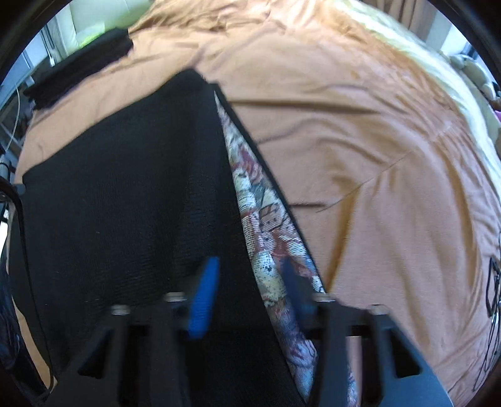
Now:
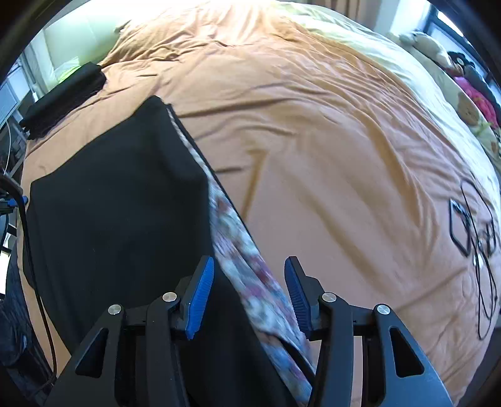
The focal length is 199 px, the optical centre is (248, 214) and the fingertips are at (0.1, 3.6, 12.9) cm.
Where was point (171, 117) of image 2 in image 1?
[217, 103]
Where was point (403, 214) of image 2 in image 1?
[464, 280]
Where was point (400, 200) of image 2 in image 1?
[465, 265]
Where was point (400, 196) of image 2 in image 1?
[466, 259]
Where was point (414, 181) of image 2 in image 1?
[477, 241]
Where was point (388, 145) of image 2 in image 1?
[463, 194]
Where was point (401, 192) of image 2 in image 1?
[467, 255]
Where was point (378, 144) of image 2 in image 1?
[455, 191]
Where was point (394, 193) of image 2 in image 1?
[462, 255]
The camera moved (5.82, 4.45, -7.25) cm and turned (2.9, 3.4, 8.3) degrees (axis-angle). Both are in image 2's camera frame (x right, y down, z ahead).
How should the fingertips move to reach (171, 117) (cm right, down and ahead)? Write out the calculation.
Same point in image 1: (217, 103)
Lens distortion: too large to triangulate
Depth by eye: about 22.5 cm
Right of the camera: about -10.1 cm
Down from the camera: about -12.6 cm
Offset = (right, down, depth) - fingertips = (-10.1, -12.6, 22.5) - (0.1, 3.6, 12.9) = (-10.2, -16.2, 9.6) cm
If I closed now, would that point be between the fingertips? no
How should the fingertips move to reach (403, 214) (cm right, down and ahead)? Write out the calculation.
Same point in image 1: (464, 280)
Lens distortion: too large to triangulate
Depth by eye: about 18.3 cm
Right of the camera: about 18.3 cm
Down from the camera: about 0.1 cm
Offset = (right, down, depth) - fingertips = (18.3, 0.1, 18.3) - (0.1, 3.6, 12.9) = (18.2, -3.5, 5.4) cm
If I closed now, would that point be between the fingertips? no
